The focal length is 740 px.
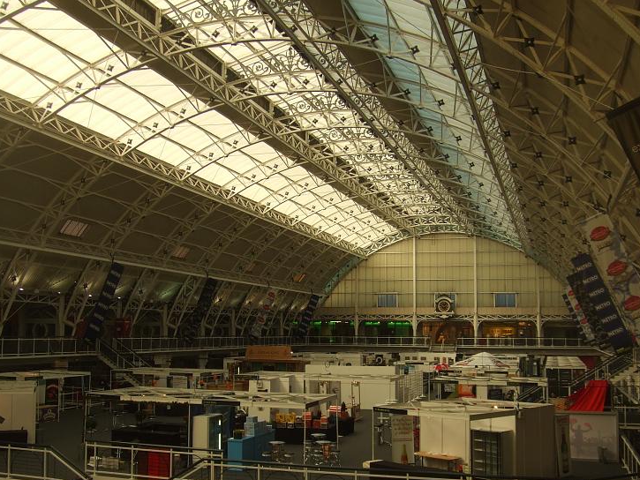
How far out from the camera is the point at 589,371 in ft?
144

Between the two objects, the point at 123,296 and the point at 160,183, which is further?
the point at 123,296

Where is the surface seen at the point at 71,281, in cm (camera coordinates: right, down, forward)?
(-1453, 245, 4302)

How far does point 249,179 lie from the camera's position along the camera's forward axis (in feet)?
149

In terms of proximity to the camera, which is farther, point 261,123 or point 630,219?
point 261,123

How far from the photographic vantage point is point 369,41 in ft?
79.7

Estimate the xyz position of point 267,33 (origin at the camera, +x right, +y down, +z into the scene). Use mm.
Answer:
(-1947, -7605, 27160)

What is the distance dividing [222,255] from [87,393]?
30964mm

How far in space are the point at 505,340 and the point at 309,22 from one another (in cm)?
5026

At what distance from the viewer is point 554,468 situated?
2010 cm

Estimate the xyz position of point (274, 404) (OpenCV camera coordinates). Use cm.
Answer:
(-144, 517, 2331)

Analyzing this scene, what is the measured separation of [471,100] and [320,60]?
705cm

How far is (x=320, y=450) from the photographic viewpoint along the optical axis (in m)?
24.3

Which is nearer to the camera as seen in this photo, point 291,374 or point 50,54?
point 50,54

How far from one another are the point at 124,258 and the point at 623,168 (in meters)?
32.0

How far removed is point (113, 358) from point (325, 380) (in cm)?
1535

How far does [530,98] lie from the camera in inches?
848

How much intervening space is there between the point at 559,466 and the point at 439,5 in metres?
12.5

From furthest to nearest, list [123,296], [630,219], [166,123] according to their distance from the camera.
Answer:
[123,296] → [166,123] → [630,219]

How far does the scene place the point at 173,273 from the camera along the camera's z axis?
5050 centimetres

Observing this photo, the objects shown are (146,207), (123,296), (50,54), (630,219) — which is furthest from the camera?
(123,296)

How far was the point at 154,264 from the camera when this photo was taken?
46898 millimetres

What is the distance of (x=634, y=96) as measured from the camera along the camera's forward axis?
15.2 m
